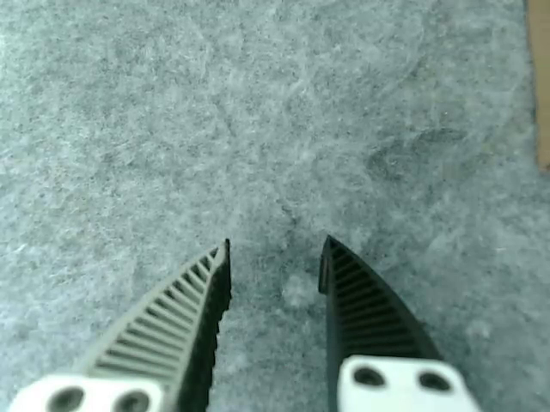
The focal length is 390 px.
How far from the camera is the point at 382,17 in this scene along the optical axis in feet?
0.523

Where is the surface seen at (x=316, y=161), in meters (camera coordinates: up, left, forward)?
(0.018, -0.016, 0.148)

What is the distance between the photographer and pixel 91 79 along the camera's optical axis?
15.9cm

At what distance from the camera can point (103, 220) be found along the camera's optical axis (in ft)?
0.483

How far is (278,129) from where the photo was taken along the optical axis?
151 millimetres

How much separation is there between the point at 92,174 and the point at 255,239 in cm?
6.9

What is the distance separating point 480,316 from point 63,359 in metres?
0.147

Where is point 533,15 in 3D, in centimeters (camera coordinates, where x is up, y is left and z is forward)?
(7.9, -10.5, 15.6)

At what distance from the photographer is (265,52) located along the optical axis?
158mm

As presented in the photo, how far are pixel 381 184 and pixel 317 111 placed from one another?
0.124ft

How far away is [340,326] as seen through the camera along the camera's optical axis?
9.5 cm

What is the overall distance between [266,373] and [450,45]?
0.144m

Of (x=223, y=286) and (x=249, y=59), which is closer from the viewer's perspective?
(x=223, y=286)

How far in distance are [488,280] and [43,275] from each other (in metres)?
0.161

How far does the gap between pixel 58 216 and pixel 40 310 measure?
35mm

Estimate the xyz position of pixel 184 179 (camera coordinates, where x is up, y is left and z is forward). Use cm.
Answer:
(1.2, 3.5, 14.9)

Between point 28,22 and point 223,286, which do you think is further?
point 28,22

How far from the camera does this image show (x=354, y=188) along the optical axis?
0.145m

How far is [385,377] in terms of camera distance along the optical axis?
0.248ft

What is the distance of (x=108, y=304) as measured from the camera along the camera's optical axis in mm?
141
